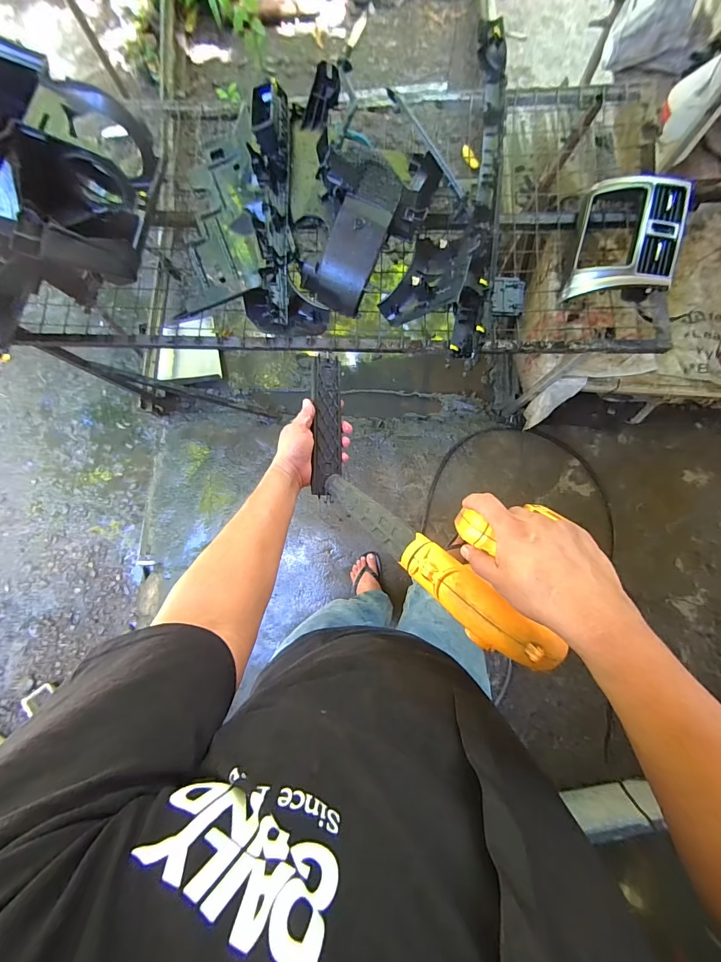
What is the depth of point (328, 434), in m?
0.610
